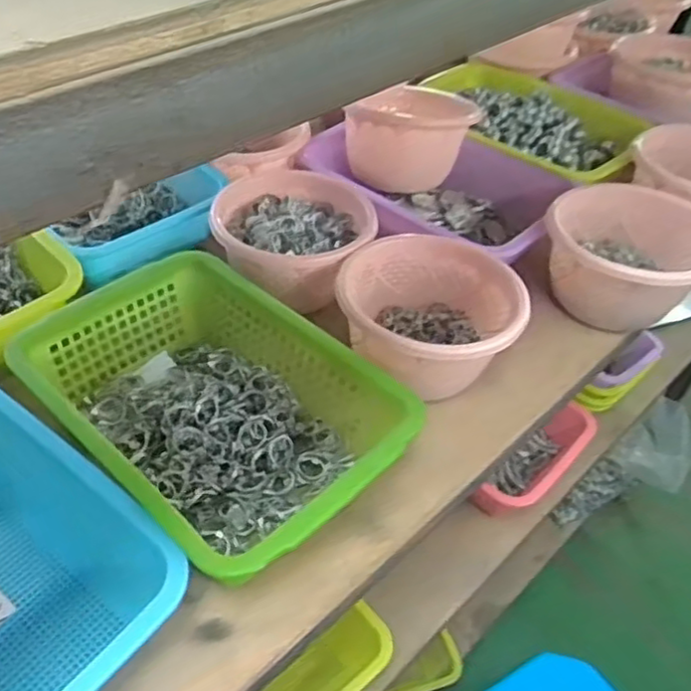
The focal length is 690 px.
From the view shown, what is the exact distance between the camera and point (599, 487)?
1441mm

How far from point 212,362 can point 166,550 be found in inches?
8.17

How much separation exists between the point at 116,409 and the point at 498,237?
0.437m

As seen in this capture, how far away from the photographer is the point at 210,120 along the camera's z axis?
0.527 ft

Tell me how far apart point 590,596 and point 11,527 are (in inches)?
56.21

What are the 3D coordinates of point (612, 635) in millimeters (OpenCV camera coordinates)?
(580, 639, 1575)

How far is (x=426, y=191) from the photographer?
2.513ft

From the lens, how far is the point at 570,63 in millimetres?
893

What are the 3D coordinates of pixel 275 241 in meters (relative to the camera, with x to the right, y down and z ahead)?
(-0.064, -0.094, 0.617)

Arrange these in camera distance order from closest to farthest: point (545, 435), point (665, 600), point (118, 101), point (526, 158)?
point (118, 101), point (526, 158), point (545, 435), point (665, 600)

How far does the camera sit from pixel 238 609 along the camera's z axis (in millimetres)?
435

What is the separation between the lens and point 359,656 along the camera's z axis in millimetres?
765

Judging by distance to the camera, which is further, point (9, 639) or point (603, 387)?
point (603, 387)

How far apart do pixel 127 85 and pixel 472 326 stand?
1.646 ft

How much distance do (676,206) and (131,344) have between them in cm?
53.6

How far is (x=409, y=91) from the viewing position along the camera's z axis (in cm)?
77.6

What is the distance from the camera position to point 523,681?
90.6 centimetres

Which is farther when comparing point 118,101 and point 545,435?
point 545,435

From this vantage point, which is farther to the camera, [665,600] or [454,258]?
[665,600]

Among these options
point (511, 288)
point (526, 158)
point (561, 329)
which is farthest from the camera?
point (526, 158)

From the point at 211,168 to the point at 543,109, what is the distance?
16.74 inches

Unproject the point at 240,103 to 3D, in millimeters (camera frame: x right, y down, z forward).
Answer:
(-26, -58, 165)

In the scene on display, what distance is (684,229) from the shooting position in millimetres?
711
